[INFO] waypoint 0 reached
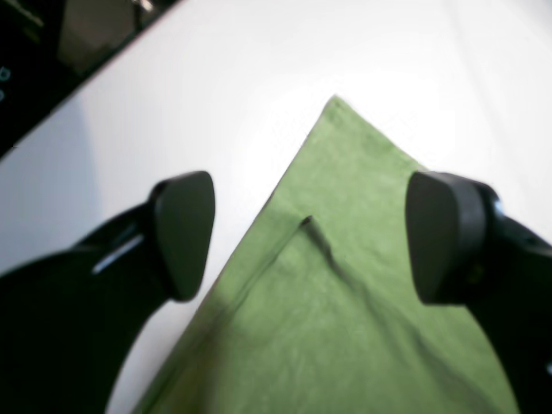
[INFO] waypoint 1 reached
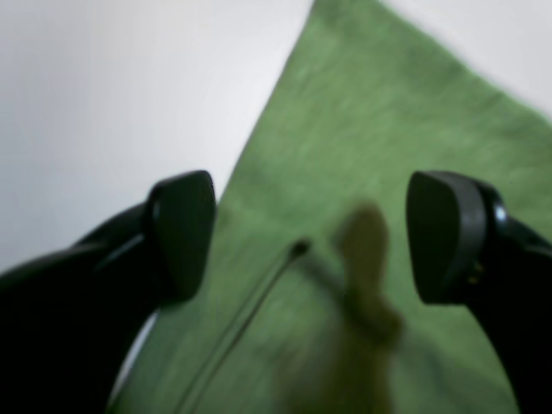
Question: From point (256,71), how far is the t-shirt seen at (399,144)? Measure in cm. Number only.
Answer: 7.9

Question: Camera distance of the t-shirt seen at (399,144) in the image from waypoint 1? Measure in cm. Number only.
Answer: 15.6

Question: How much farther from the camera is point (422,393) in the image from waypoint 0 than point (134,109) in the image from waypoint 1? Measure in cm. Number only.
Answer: 11.5

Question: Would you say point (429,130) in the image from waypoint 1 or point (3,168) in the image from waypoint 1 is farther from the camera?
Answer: point (429,130) in the image from waypoint 1

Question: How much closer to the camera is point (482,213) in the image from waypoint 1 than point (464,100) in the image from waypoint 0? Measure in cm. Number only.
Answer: 29.6

